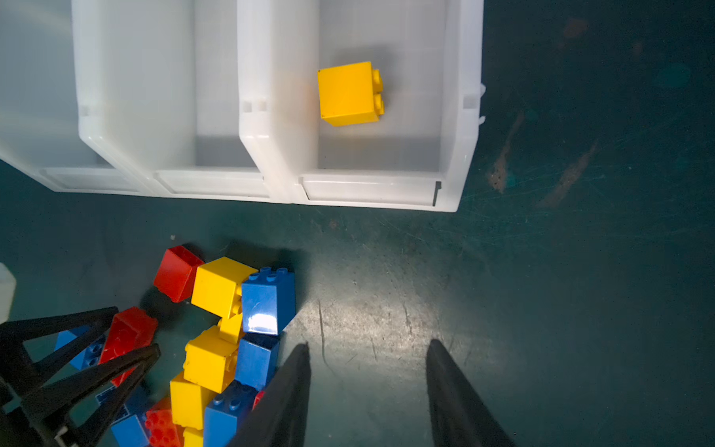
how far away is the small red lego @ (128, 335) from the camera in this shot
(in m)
~0.269 m
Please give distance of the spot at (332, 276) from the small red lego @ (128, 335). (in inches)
~8.3 in
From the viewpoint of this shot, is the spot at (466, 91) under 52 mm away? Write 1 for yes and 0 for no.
0
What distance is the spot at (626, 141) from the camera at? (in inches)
~7.0 in
